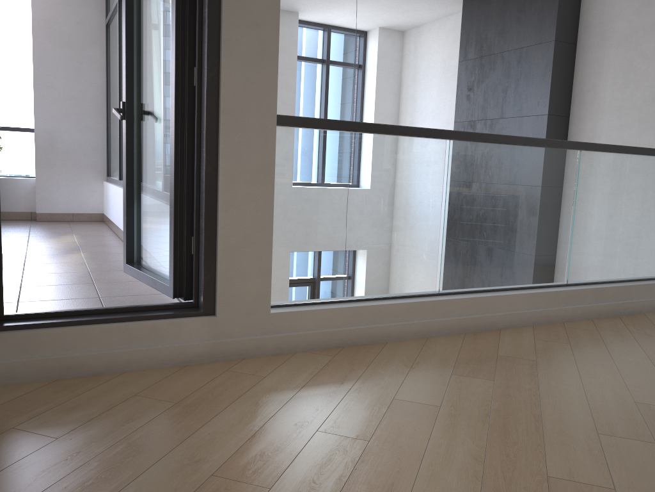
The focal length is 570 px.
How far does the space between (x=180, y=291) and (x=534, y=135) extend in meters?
4.63

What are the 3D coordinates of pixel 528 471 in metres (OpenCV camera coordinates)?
(0.60, 0.67, 1.69)

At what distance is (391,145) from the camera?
288cm

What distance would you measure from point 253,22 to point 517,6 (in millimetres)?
4765

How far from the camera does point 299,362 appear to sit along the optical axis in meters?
2.54

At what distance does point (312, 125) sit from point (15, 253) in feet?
10.1

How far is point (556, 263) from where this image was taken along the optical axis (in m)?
3.53

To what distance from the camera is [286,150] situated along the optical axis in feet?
8.64

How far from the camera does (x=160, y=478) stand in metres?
1.56

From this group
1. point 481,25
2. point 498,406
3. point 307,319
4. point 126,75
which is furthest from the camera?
point 481,25

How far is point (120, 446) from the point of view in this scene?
1.73 meters

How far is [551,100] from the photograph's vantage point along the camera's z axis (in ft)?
19.1

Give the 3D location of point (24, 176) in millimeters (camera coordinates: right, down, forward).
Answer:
(-3712, -850, 6951)

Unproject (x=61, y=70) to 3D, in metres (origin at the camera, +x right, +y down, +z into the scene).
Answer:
(-3.13, -2.06, 6.67)

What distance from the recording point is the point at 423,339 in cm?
299

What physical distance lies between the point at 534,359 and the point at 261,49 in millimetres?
1917

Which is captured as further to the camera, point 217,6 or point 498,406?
point 217,6

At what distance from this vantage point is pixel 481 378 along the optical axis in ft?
8.02

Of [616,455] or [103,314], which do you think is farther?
[103,314]

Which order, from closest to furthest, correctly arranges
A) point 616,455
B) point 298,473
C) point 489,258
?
1. point 298,473
2. point 616,455
3. point 489,258

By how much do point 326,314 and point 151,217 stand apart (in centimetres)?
104

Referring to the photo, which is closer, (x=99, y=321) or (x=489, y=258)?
(x=99, y=321)

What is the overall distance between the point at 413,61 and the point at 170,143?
6639mm
